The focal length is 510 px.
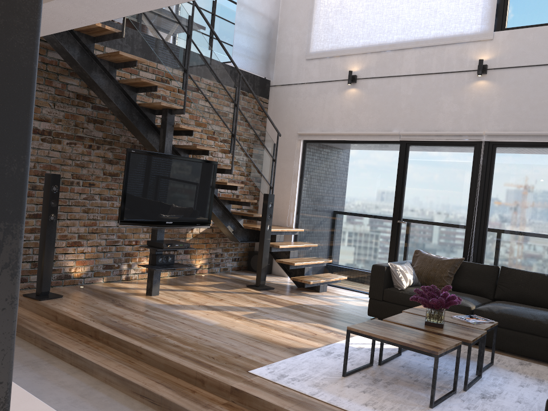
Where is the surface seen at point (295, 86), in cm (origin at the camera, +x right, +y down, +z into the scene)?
(31, -177, 754)

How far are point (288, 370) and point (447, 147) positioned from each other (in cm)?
380

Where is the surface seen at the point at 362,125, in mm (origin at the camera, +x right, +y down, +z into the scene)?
(1190, -1082, 6800)

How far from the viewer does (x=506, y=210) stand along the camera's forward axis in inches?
224

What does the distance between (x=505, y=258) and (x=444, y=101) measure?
1.99m

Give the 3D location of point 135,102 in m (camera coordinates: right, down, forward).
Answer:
(-1.46, -1.09, 5.35)

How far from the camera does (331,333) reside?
15.1ft

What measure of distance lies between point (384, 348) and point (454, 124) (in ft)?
10.0

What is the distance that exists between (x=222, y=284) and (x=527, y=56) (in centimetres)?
443

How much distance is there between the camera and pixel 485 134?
575 centimetres

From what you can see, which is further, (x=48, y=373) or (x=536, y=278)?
(x=536, y=278)

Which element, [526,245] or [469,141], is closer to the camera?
[526,245]

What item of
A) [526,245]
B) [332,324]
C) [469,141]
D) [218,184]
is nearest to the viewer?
[332,324]

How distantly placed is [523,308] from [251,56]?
4902 millimetres

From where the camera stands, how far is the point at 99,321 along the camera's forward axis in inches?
169

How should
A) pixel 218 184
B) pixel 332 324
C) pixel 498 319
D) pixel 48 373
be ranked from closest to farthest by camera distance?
pixel 48 373
pixel 498 319
pixel 332 324
pixel 218 184

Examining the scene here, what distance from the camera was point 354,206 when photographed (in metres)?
6.90

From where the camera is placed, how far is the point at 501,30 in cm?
577

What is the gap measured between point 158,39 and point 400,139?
10.5 feet

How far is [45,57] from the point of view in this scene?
512cm

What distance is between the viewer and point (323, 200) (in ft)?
23.7

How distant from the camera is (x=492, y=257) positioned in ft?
18.9

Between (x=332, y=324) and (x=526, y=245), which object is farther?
(x=526, y=245)
